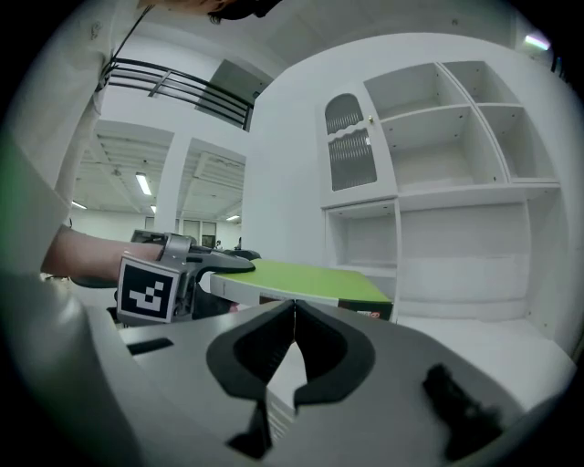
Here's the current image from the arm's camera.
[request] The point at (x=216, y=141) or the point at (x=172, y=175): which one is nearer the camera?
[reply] point at (x=172, y=175)
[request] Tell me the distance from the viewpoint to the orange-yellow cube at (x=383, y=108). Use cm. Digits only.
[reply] Not in view
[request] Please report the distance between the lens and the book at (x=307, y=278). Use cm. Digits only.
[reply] 21
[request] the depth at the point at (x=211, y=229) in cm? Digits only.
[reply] 506
